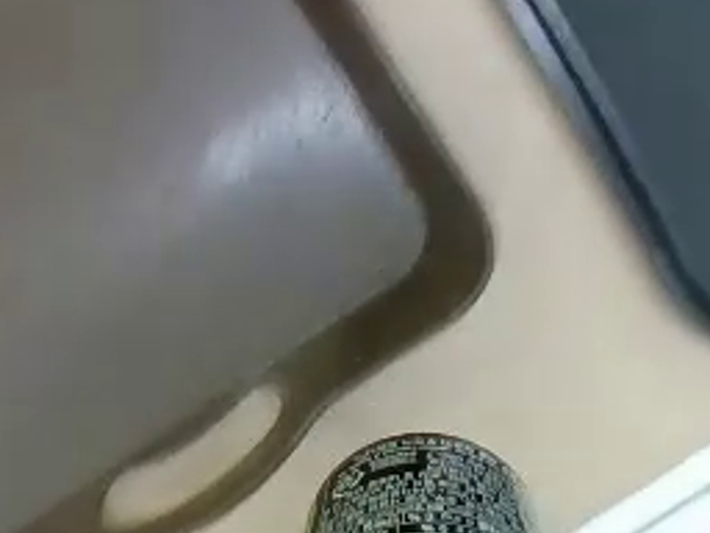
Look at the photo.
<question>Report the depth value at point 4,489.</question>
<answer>Approximately 39.1 centimeters.</answer>
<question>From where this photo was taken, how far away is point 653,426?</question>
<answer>Approximately 39.9 centimeters.</answer>
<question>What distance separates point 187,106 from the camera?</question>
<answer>Approximately 37.2 centimeters.</answer>
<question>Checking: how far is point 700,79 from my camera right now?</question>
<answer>Approximately 38.0 centimeters.</answer>
